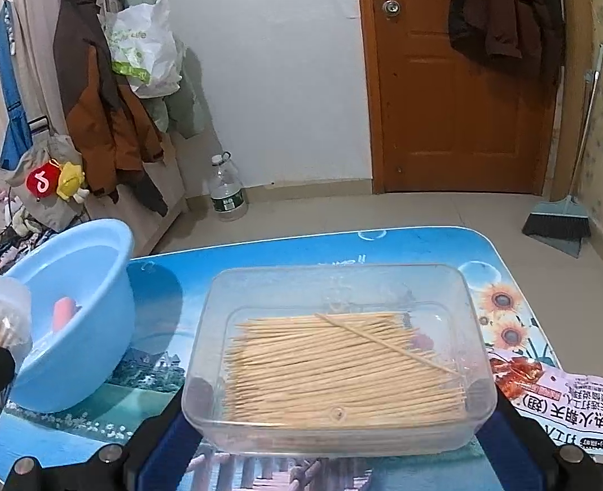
depth to the spot at pixel (x=514, y=265) ... 111.7 cm
pixel of the broom ... (x=564, y=218)
depth offset the spot at pixel (x=586, y=352) relative to the basin at pixel (x=78, y=314) ... 52.4 cm
